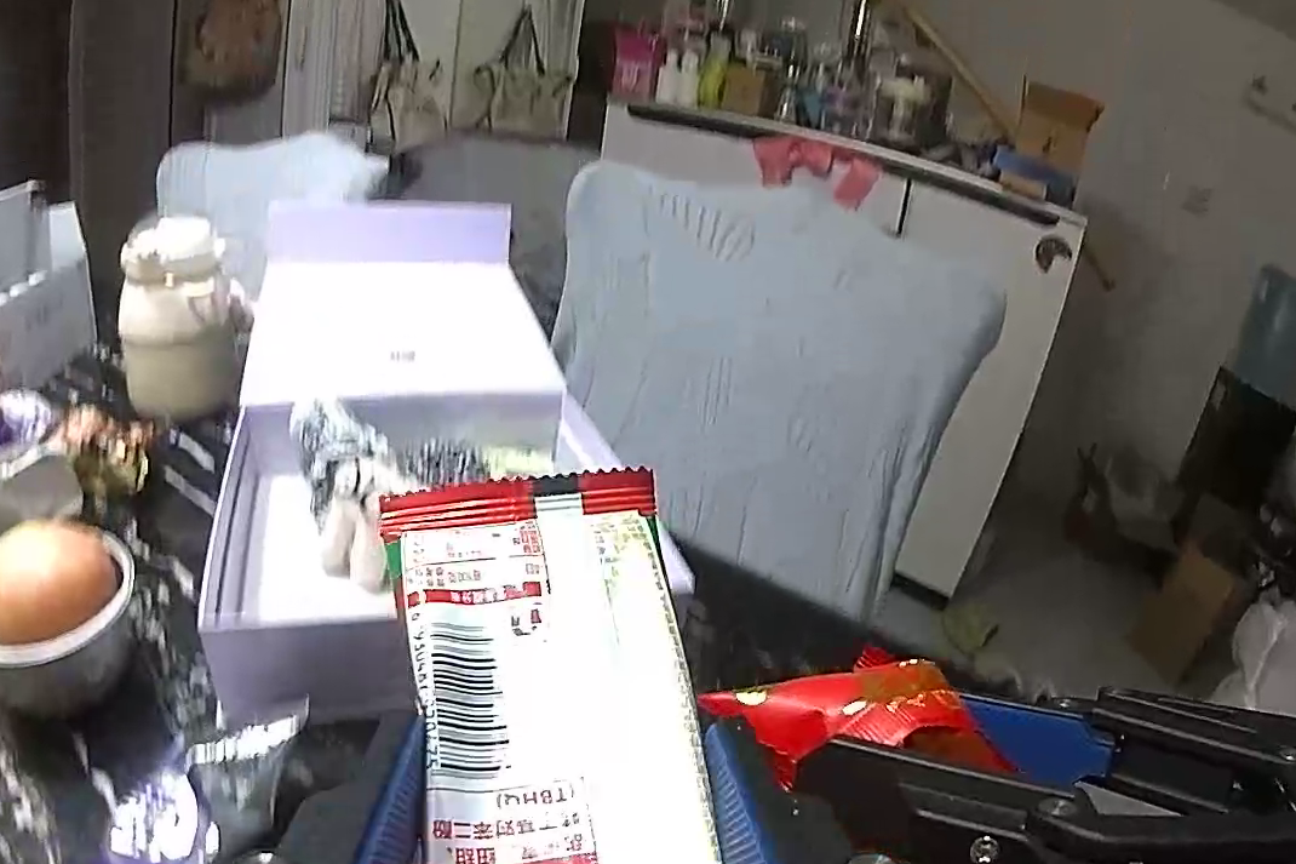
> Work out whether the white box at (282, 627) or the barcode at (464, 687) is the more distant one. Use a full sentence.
Of the white box at (282, 627) and the barcode at (464, 687), the more distant from the viewpoint is the white box.
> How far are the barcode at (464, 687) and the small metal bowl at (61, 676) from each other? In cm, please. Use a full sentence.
From the barcode at (464, 687) to the small metal bowl at (61, 676) it is 25.0cm.
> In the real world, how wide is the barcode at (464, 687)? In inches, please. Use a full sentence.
The real width of the barcode at (464, 687) is roughly 0.5in.
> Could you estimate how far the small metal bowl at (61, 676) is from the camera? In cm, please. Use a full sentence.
The small metal bowl at (61, 676) appears at a camera distance of 26.8cm.
